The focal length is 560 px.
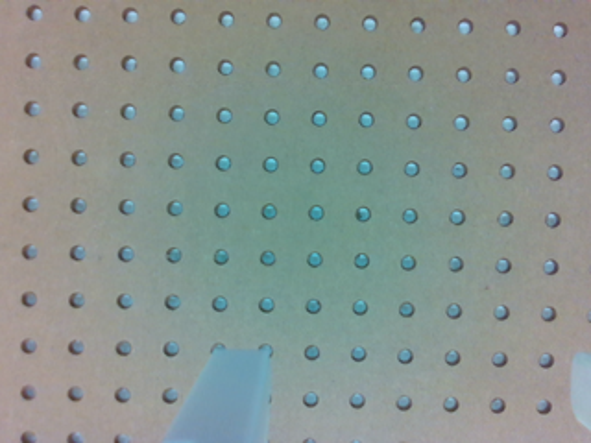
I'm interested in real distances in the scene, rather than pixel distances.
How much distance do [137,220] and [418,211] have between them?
0.15m

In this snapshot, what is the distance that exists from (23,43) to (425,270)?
24.7 cm

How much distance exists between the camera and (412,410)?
0.31 metres

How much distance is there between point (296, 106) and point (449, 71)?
0.275 feet

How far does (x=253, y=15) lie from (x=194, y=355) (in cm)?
18.5

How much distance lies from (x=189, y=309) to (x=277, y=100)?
0.12 m

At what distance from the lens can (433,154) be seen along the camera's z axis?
305mm

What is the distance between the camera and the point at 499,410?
31.2 cm

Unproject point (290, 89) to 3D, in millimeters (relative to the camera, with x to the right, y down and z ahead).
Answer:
(-3, -70, 304)

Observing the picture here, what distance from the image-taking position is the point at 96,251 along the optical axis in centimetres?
30.6

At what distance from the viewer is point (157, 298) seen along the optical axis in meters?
0.31

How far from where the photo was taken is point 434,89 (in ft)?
1.00

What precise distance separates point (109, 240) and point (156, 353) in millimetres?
66

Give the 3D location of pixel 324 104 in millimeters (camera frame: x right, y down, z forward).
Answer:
(15, -62, 304)

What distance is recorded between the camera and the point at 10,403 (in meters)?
0.31

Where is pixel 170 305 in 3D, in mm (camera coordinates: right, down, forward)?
(-68, 46, 307)

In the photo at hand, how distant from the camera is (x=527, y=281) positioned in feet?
1.01

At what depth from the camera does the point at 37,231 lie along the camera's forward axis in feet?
1.00
